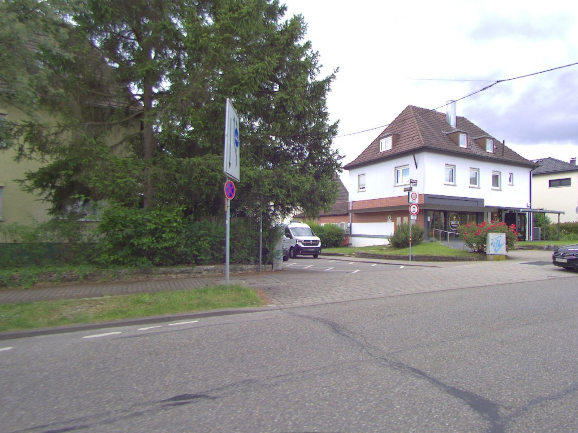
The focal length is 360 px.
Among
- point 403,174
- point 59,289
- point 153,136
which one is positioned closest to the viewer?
point 59,289

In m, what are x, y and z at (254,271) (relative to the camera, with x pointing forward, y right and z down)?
(11.27, -1.07, 1.66)

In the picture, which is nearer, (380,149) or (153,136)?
(153,136)

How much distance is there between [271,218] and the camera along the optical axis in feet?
43.7

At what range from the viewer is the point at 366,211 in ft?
99.6

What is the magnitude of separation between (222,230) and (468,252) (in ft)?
40.6

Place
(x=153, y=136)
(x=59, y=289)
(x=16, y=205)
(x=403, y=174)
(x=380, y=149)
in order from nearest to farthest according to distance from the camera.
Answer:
(x=59, y=289) < (x=153, y=136) < (x=16, y=205) < (x=403, y=174) < (x=380, y=149)

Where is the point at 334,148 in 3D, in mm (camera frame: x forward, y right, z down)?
(12837, 1656, -2375)

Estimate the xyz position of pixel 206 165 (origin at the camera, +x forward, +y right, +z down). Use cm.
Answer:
(1020, -230, -137)

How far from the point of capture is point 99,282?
9029 mm

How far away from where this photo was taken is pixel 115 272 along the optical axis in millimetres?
9508

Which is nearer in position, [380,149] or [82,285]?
[82,285]

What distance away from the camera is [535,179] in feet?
117

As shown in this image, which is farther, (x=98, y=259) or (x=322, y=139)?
(x=322, y=139)

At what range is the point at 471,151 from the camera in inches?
1030

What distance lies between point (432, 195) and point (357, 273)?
1587 centimetres

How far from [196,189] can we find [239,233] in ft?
6.23

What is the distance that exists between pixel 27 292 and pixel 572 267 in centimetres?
1662

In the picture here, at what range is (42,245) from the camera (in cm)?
915

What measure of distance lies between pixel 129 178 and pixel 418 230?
18.1m

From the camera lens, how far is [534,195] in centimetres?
3578

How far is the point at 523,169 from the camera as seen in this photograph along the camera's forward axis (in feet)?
96.4

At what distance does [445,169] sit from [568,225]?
1432 centimetres
